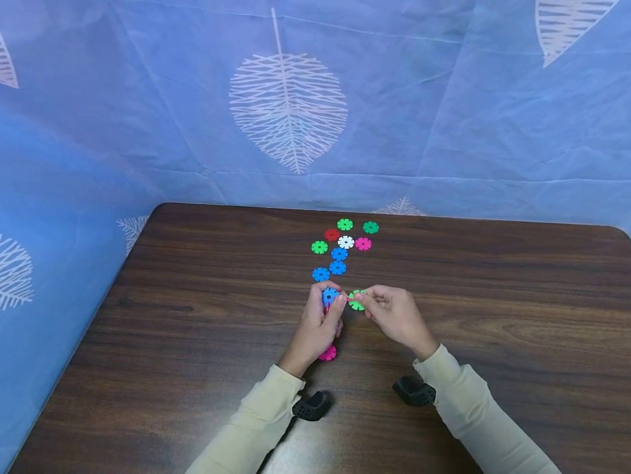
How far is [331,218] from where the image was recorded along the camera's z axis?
671 millimetres

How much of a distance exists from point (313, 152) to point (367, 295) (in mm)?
269

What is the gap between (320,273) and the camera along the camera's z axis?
1.949ft

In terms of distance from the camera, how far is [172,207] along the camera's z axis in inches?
27.66

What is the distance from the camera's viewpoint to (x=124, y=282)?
0.599m

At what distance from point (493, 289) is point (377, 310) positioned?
268 mm

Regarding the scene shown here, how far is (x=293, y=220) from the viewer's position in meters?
0.676

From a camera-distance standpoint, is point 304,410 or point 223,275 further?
point 223,275

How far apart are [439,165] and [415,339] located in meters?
0.312

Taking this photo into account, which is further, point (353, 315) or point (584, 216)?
point (584, 216)

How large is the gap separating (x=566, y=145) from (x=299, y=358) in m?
0.506

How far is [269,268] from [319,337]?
22.4 cm

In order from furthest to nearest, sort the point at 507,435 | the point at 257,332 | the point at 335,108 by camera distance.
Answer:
the point at 257,332, the point at 335,108, the point at 507,435

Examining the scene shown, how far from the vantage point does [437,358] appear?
38.4 centimetres

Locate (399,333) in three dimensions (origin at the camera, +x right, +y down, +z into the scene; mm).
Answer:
(109, 139, 406)

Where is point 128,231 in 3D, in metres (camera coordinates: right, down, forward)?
(-0.373, -0.013, 0.628)

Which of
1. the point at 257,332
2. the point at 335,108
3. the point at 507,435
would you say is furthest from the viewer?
the point at 257,332

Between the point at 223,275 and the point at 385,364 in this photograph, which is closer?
the point at 385,364

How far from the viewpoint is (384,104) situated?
414 millimetres

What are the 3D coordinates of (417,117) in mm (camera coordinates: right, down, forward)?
(140, -182, 429)

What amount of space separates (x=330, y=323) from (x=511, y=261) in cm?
40.0

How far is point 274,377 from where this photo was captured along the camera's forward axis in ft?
1.333

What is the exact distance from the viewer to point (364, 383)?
1.572 ft
